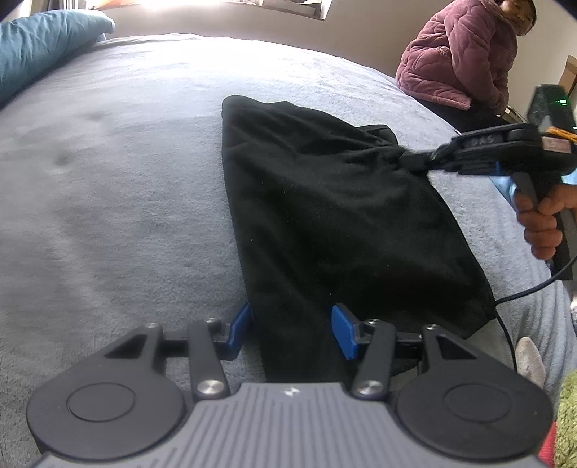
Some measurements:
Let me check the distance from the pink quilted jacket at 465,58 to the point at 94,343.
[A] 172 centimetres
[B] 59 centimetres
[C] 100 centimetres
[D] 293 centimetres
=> [C]
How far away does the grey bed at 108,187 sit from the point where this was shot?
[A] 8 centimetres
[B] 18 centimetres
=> [B]
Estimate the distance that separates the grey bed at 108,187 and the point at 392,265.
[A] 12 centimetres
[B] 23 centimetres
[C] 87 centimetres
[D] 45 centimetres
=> [B]
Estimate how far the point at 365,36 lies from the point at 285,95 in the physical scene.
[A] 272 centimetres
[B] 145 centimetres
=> [B]
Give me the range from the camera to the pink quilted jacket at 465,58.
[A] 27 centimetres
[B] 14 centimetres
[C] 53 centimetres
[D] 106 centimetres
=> [C]
